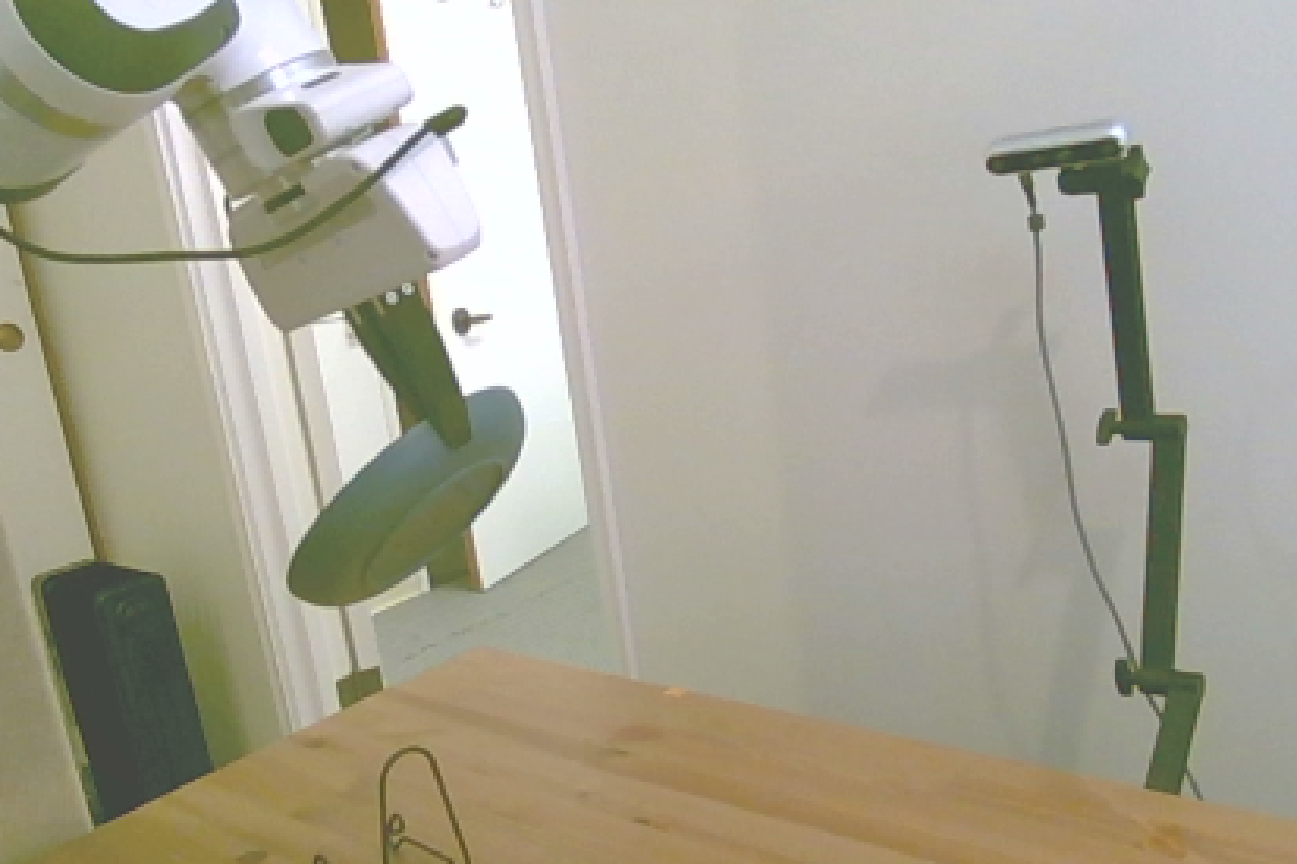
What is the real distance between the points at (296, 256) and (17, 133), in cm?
15.8
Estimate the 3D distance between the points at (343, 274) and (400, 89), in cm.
11.1
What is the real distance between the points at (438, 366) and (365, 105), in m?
0.157
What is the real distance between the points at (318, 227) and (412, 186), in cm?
9.2
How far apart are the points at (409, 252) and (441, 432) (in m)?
0.126
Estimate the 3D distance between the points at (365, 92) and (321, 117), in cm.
2.9
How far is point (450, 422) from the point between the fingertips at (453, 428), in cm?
1.2
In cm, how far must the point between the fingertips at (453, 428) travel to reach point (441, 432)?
1.3
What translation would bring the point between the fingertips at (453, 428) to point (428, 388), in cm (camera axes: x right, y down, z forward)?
-1.0, -2.2, -2.6
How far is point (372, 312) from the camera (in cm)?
70.2
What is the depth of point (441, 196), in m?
0.626
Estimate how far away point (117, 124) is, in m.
0.590
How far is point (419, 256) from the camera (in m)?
0.631
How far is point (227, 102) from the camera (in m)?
0.632
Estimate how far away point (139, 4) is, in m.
0.557
